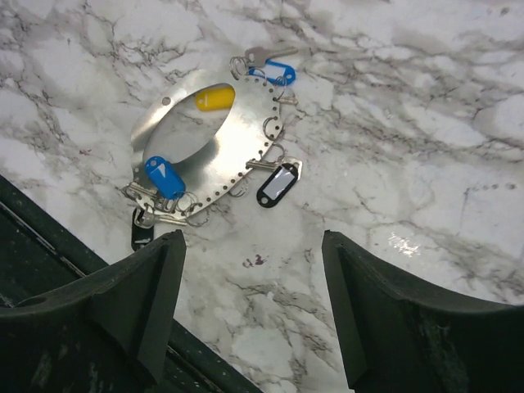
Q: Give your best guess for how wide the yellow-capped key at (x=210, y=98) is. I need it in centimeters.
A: About 2.3 cm
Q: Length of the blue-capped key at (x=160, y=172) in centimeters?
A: About 4.8 cm
